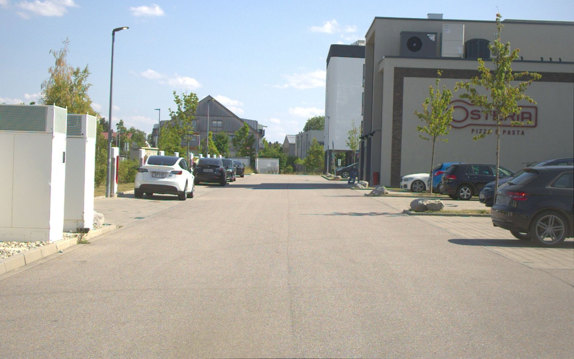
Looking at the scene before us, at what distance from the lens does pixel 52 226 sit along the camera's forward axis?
659 inches

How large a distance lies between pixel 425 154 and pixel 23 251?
4078 centimetres

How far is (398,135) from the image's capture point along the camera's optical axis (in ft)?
178

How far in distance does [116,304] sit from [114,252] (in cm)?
592

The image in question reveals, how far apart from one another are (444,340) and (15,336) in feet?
12.1

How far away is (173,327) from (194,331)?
0.25 m

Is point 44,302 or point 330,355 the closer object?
point 330,355

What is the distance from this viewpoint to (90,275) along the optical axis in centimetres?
1327

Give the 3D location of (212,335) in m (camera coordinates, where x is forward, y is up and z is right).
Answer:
(8.94, -1.38, -0.63)

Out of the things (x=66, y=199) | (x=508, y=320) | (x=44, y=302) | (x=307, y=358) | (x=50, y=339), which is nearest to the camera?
(x=307, y=358)

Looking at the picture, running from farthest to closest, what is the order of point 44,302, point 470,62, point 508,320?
point 470,62 → point 44,302 → point 508,320

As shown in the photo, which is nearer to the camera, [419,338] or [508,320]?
[419,338]

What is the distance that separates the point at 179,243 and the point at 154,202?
1660 cm

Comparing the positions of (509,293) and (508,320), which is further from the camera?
(509,293)

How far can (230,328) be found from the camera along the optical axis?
9318 millimetres

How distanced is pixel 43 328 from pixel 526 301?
5.08m

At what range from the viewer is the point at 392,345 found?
8.53 meters

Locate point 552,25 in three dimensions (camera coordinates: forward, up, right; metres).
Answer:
(57.59, 8.40, 15.02)

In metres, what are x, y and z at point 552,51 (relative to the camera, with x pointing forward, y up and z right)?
(57.56, 6.93, 15.02)

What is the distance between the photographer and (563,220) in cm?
1761

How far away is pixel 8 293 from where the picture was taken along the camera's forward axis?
1151 cm

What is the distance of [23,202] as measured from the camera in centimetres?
1672

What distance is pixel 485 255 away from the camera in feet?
51.8
